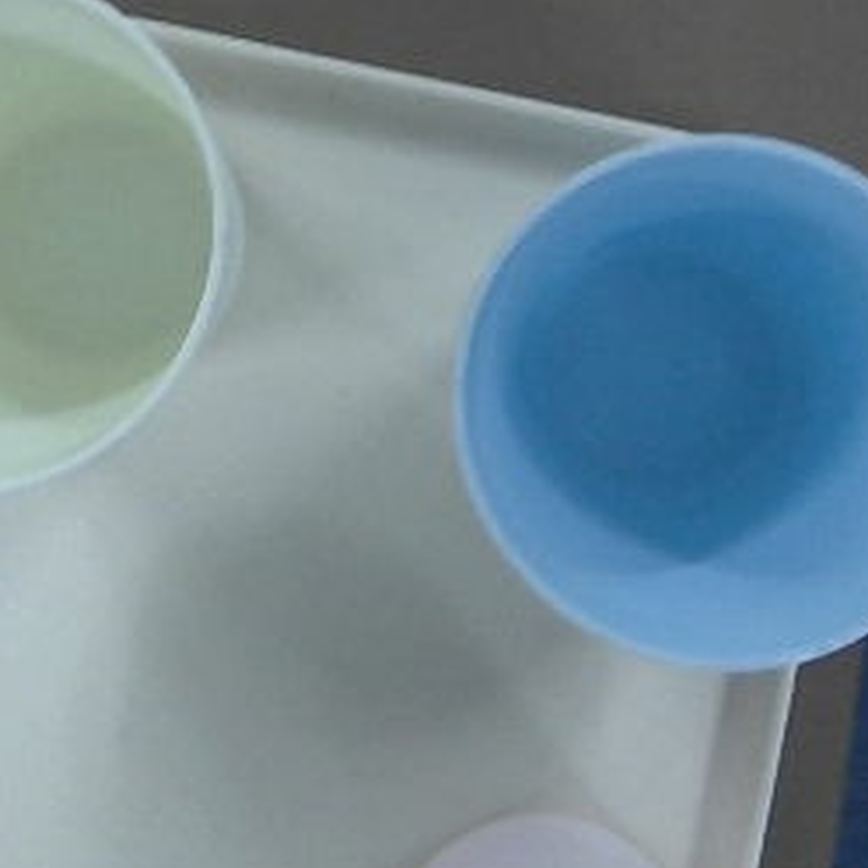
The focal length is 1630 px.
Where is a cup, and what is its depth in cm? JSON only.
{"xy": [722, 379], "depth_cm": 30.9}
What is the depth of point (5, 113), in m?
0.30
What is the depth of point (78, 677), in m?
0.31
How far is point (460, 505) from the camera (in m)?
0.31
